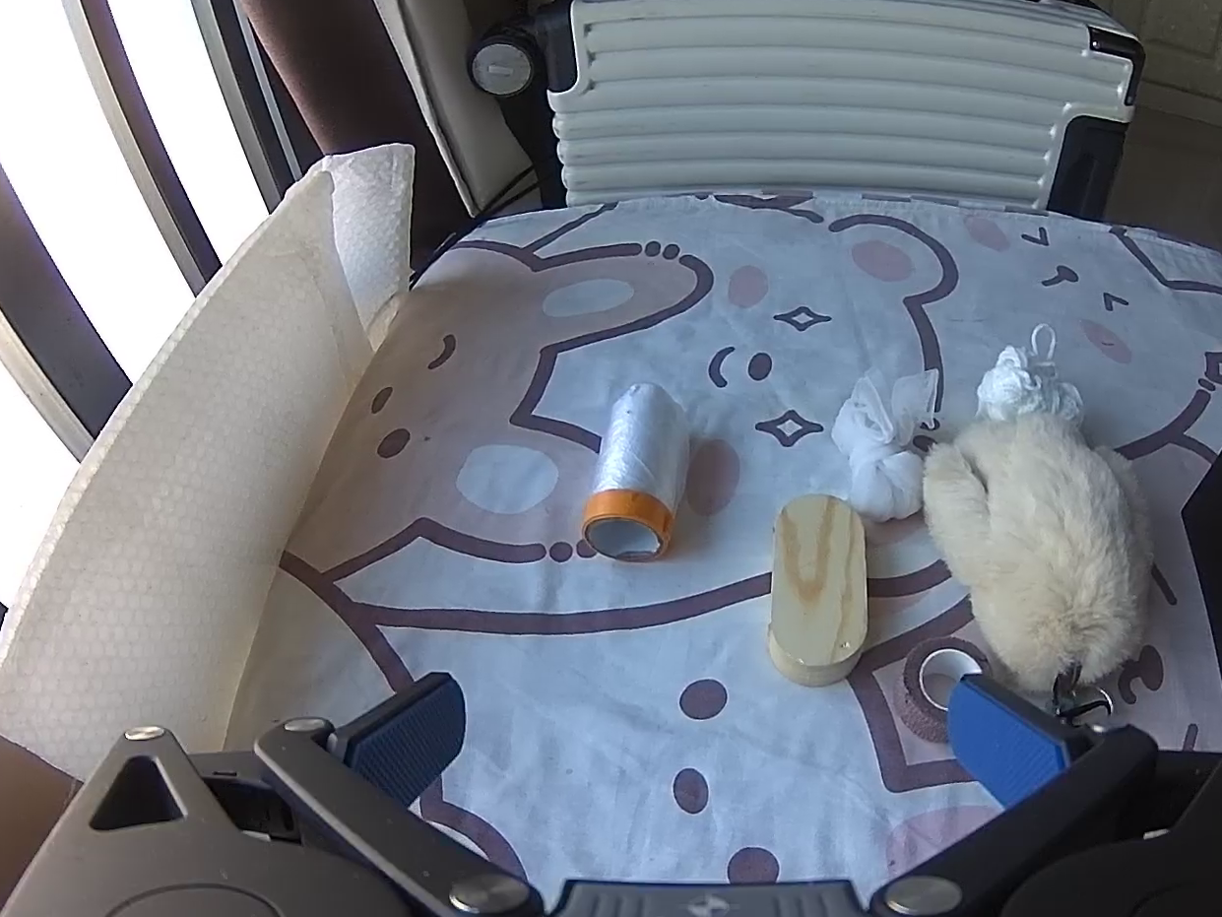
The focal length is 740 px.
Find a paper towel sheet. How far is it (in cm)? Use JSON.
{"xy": [130, 623], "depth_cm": 26.4}
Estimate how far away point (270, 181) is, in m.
0.51
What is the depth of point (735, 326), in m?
0.48
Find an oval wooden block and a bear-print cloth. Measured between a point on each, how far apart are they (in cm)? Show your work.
Oval wooden block: pixel (819, 544), depth ≈ 34.7 cm
Bear-print cloth: pixel (639, 739), depth ≈ 31.9 cm
Gap in the image plane ≈ 12.1 cm
Depth gap = 34.7 - 31.9 = 2.8 cm
Distance = sqrt(gap in the image plane^2 + depth gap^2) = sqrt(12.1^2 + 2.8^2) = 12.4 cm
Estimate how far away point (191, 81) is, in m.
0.40
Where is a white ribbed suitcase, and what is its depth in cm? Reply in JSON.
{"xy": [694, 68], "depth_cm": 48.3}
